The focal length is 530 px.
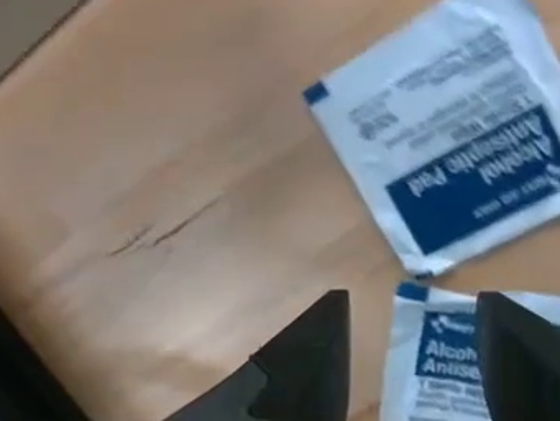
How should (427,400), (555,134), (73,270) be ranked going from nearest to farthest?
1. (555,134)
2. (427,400)
3. (73,270)

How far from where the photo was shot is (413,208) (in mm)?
112

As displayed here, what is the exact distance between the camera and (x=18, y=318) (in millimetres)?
154

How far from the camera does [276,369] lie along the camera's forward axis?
71 mm

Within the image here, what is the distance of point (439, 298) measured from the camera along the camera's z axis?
0.379ft

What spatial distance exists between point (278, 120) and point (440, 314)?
0.06 meters

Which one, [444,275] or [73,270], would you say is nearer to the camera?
[444,275]

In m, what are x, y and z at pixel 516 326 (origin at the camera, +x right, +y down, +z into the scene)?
(0.039, 0.019, 0.082)

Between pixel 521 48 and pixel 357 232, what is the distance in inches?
2.01

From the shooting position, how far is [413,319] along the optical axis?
4.67 inches

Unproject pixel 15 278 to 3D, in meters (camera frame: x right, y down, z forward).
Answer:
(-0.068, 0.018, 0.151)

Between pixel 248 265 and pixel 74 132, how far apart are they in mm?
51

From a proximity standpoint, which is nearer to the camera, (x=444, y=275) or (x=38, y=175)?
(x=444, y=275)

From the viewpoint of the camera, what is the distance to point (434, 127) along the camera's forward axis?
10.7cm

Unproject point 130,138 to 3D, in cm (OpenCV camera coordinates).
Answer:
(-3.4, -1.6, 13.0)

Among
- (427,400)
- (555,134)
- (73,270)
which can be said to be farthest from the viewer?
(73,270)

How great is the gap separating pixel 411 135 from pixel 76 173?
81 mm

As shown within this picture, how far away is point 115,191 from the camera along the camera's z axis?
0.443ft

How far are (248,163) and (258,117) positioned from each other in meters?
0.01

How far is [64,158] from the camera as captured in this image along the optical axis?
0.14 m

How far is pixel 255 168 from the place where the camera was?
12.2 centimetres

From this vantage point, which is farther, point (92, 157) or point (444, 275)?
point (92, 157)

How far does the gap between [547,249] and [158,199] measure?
0.293 feet
